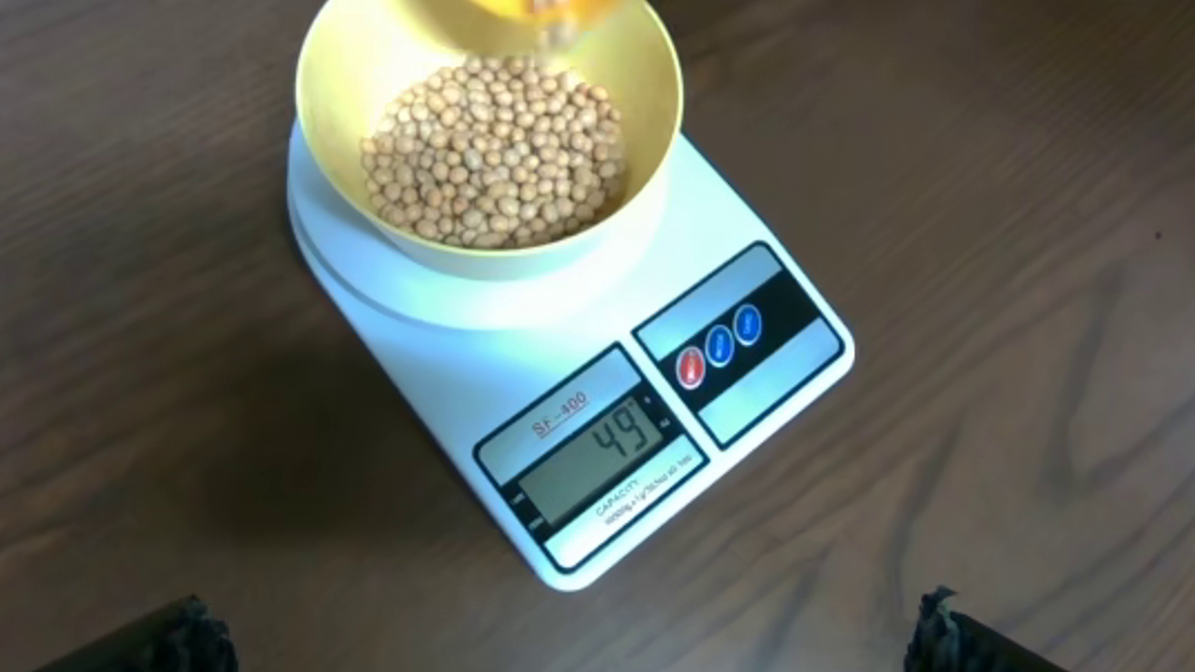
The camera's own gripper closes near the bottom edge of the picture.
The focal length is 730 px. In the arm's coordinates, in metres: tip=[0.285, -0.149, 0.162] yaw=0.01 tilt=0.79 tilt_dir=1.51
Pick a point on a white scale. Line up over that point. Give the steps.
White scale: at (597, 377)
Going straight down, the gripper lands at: (540, 647)
Gap right in the image ≈ 0.018 m
Gap up in the image ≈ 0.093 m
Image right, in the arm's axes = (cos(yaw), sin(yaw)) = (cos(0.01), sin(0.01)) = (1.000, 0.010)
Image up, in the arm's axes = (-sin(yaw), cos(yaw)) = (-0.010, 1.000)
Move = gap right × image right + gap up × image up = 0.018 × (1.000, 0.010) + 0.093 × (-0.010, 1.000) = (0.017, 0.093) m
New position = tip + move = (0.285, -0.149) + (0.017, 0.093) = (0.302, -0.056) m
Distance to move = √(0.017² + 0.093²) = 0.095 m
Lined up before moving (within 0.02 m)? 0.095 ≥ 0.02, so no
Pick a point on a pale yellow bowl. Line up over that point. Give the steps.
Pale yellow bowl: at (383, 38)
Going straight down, the gripper lands at: (540, 647)
Gap right in the image ≈ -0.059 m
Gap up in the image ≈ 0.196 m
Image right, in the arm's axes = (cos(yaw), sin(yaw)) = (cos(0.01), sin(0.01)) = (1.000, 0.010)
Image up, in the arm's axes = (-sin(yaw), cos(yaw)) = (-0.010, 1.000)
Move = gap right × image right + gap up × image up = -0.059 × (1.000, 0.010) + 0.196 × (-0.010, 1.000) = (-0.061, 0.195) m
New position = tip + move = (0.285, -0.149) + (-0.061, 0.195) = (0.224, 0.046) m
Distance to move = √((-0.061)² + 0.195²) = 0.204 m
Lined up before moving (within 0.02 m)? 0.204 ≥ 0.02, so no
